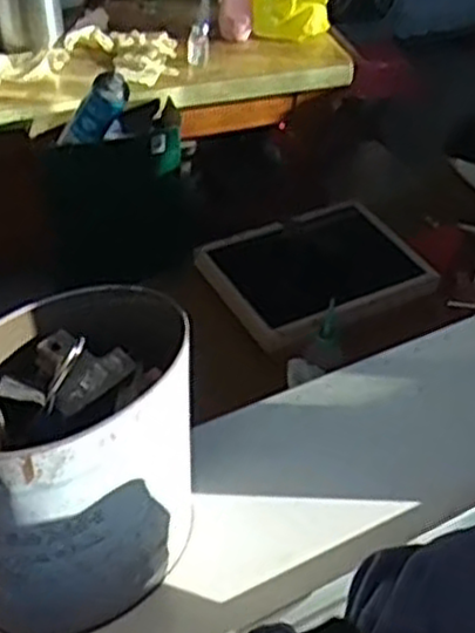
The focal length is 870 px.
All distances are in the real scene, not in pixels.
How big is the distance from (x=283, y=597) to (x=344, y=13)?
242.0cm

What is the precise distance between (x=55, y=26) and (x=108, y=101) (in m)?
0.366

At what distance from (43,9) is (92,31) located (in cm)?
9.8

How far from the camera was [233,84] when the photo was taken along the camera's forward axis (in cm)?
180.3

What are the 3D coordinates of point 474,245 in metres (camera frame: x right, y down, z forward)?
(0.274, -0.081, 1.002)

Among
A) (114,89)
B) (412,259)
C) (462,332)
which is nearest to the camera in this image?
(462,332)

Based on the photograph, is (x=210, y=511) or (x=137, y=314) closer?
(x=137, y=314)

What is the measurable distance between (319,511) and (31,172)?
133.4 centimetres

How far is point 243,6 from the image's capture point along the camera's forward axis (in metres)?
1.757

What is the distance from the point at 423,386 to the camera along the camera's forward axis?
0.550 meters

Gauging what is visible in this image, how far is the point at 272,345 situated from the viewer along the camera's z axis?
906mm

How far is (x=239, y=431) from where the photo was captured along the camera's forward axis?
519 mm

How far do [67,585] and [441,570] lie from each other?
17.2cm

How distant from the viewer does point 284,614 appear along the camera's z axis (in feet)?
1.385

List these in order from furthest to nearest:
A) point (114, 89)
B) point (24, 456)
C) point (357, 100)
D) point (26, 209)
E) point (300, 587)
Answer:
point (357, 100) > point (26, 209) > point (114, 89) > point (300, 587) > point (24, 456)

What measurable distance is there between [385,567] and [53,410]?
156 mm

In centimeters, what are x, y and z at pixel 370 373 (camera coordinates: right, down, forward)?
(8.5, 3.7, 55.5)

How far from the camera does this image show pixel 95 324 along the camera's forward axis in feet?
1.380

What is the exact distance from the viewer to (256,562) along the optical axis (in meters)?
0.451

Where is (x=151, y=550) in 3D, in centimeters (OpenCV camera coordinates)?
(-4.1, 11.3, 41.3)

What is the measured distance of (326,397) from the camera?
53.2 centimetres

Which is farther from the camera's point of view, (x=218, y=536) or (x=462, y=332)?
(x=462, y=332)

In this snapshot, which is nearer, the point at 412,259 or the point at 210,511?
the point at 210,511
